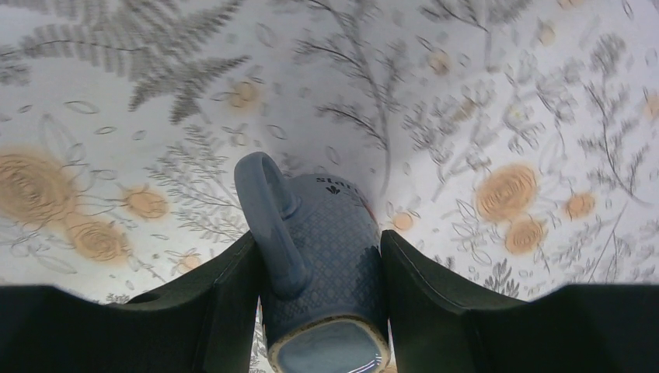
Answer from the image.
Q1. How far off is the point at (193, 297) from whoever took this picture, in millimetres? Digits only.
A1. 71

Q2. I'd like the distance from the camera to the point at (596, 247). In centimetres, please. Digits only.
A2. 23.5

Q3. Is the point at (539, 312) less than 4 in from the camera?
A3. yep

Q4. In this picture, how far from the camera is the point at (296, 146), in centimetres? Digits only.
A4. 17.5

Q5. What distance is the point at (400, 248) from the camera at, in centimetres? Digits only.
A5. 11.8

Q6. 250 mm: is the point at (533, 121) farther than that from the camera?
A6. nope

